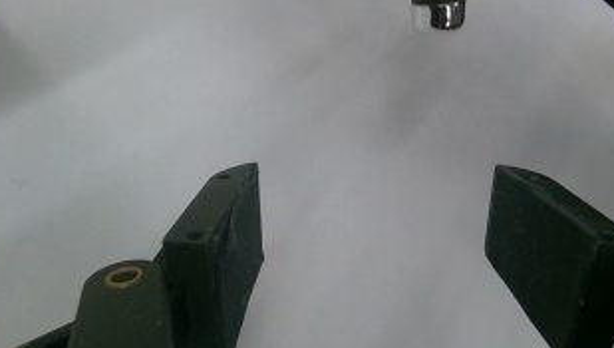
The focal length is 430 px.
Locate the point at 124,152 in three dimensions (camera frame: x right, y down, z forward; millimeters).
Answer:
(-64, -8, 154)

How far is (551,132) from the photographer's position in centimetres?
24.2

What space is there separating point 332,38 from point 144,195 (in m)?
0.122

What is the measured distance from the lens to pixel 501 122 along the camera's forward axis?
0.232 metres

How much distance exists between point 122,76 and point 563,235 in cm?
15.6

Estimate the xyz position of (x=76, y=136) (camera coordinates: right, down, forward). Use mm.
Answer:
(-78, -13, 151)

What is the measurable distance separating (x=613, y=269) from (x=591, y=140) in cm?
22.3

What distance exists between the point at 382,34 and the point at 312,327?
6.23 inches

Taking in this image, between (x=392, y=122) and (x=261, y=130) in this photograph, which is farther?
(x=392, y=122)

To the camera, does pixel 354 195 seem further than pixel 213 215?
Yes

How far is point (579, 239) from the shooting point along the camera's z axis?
0.071 metres

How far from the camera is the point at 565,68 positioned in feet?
0.908

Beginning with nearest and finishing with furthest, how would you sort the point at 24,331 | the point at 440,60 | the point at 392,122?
the point at 24,331
the point at 392,122
the point at 440,60

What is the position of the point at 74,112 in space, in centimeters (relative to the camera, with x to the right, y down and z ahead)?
(-8.1, -2.1, 15.5)

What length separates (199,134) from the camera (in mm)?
167

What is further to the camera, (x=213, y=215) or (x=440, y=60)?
(x=440, y=60)

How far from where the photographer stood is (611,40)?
1.037 feet

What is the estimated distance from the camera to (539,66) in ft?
0.877

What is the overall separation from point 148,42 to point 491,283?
0.175m

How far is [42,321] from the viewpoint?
0.402 ft

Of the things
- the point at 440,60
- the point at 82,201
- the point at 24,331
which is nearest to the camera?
the point at 24,331

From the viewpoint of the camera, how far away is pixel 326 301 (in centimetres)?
15.3

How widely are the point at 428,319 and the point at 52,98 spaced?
0.158m
